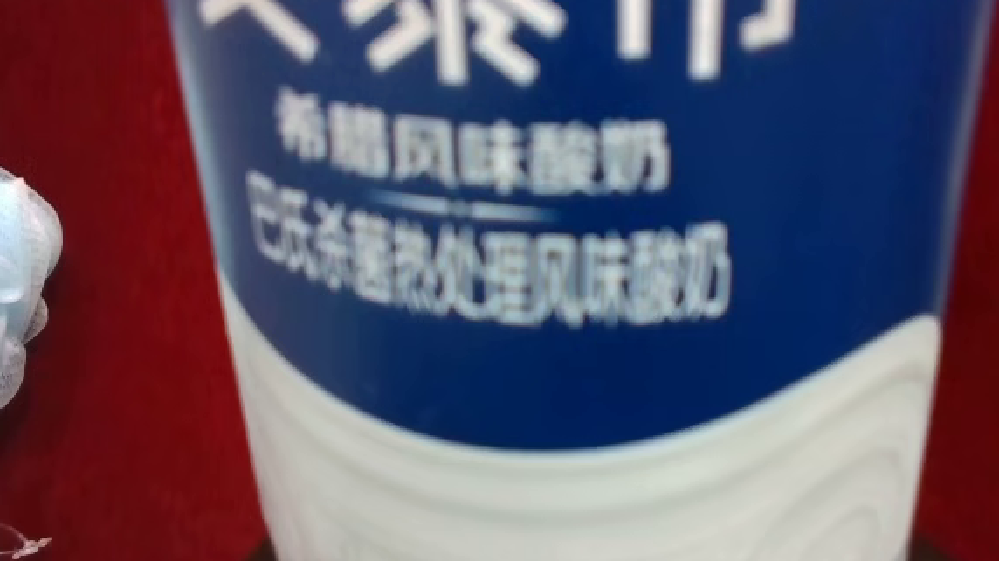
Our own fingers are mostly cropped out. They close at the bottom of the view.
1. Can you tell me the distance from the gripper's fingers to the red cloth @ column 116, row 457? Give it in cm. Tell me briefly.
roughly 30.8cm
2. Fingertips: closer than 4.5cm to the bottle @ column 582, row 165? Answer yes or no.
no
